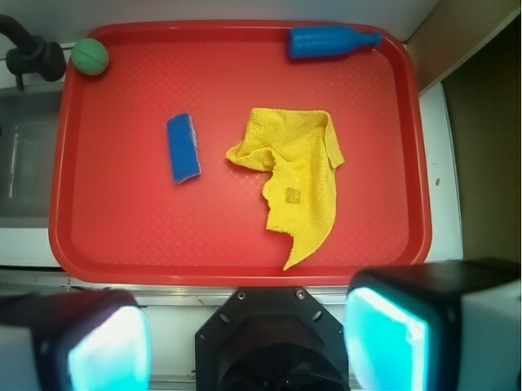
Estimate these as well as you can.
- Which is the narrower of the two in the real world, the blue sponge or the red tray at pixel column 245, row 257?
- The blue sponge
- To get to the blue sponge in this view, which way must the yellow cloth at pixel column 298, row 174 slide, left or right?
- Left
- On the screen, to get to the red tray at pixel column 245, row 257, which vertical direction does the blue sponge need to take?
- Down
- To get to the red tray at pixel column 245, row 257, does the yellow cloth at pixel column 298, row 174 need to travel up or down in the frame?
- Down
